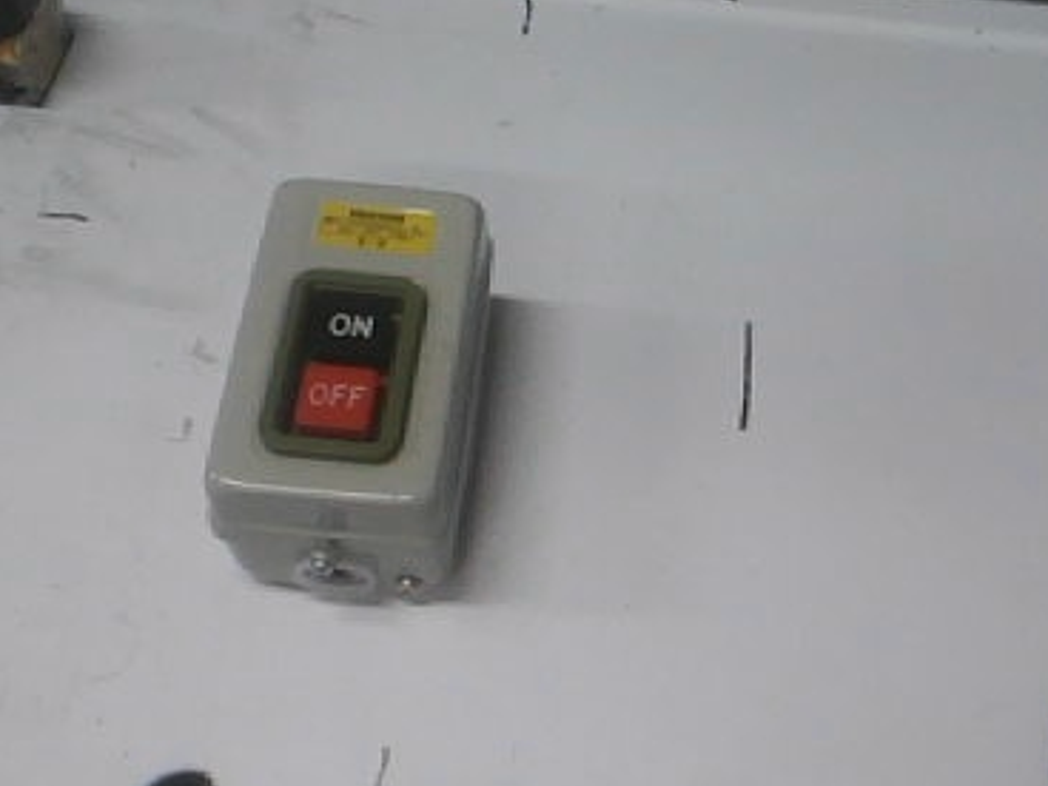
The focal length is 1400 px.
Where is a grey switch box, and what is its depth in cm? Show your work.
Position in the image: (348, 411)
Endpoints: (320, 592), (378, 186)
Apparent size = √((378 - 320)² + (592 - 186)²) = 410 px
Actual size ≈ 10.5 cm
Distance = focal length · actual size / apparent size = 1400 · 10.5 / 410 = 35.9 cm
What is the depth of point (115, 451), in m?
0.380
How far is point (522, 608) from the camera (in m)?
0.363
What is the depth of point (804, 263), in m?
0.425
